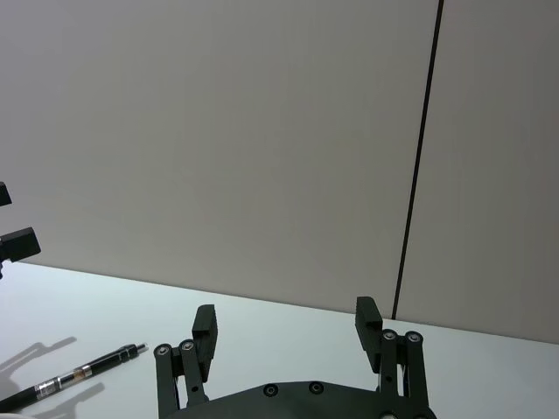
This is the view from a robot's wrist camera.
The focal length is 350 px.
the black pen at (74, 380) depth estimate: 309 millimeters
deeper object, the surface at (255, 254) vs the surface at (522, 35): The surface at (255, 254)
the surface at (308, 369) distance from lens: 337 millimeters
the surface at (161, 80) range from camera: 379 millimeters
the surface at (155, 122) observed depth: 399 millimeters
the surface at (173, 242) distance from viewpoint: 452 millimeters
